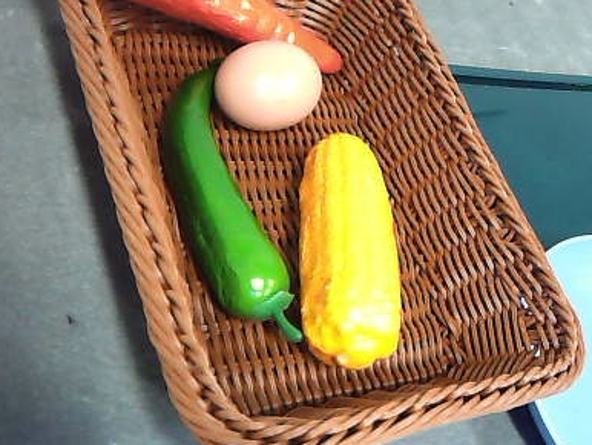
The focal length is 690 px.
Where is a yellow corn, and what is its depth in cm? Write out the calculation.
Position in the image: (350, 267)
Endpoints: (301, 250), (396, 250)
Size in the image = 396 − 301 = 95 px
Real size ≈ 4.4 cm
Depth = focal length × real size ÷ size in the image = 690 × 4.4 ÷ 95 = 32.0 cm
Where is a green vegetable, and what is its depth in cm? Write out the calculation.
Position in the image: (244, 269)
Endpoints: (183, 226), (247, 204)
Size in the image = √((247 − 183)² + (226 − 204)²) = 68 px
Real size ≈ 3.0 cm
Depth = focal length × real size ÷ size in the image = 690 × 3.0 ÷ 68 = 30.4 cm
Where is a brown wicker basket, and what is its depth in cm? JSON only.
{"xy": [490, 338], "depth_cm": 35.6}
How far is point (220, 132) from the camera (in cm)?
36.9
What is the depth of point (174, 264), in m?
0.258
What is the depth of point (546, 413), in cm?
36.1
